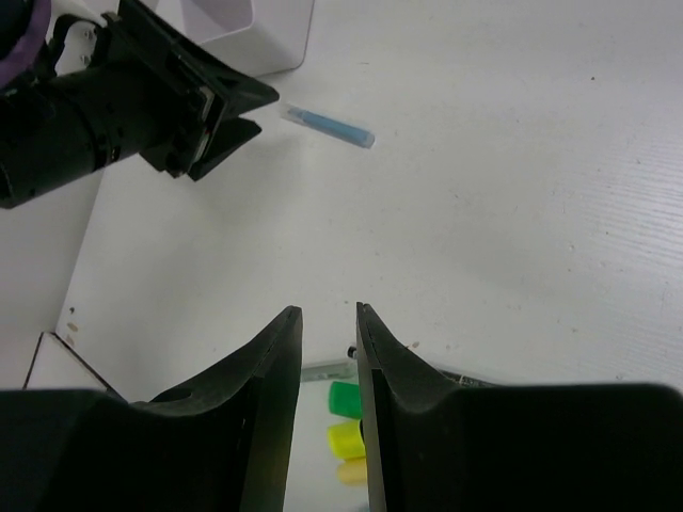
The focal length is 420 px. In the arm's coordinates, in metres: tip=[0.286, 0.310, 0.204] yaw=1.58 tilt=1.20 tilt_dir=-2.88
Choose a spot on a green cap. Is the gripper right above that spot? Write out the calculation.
Green cap: at (345, 395)
Where the gripper would land: (474, 338)
Offset right in the image ≈ -0.098 m
Offset up in the image ≈ -0.039 m
Image right, in the arm's axes = (cos(yaw), sin(yaw)) = (cos(1.58), sin(1.58)) = (-0.009, 1.000)
Image up, in the arm's axes = (-sin(yaw), cos(yaw)) = (-1.000, -0.009)
Move = offset right * image right + offset up * image up = -0.098 * (-0.009, 1.000) + (-0.039) * (-1.000, -0.009) = (0.040, -0.098) m
Target = tip + move = (0.286, 0.310) + (0.040, -0.098) = (0.326, 0.212) m
Distance to move = sqrt(0.040^2 + (-0.098)^2) = 0.106 m
Lined up (within 0.02 m)? 0.106 >= 0.02, so no
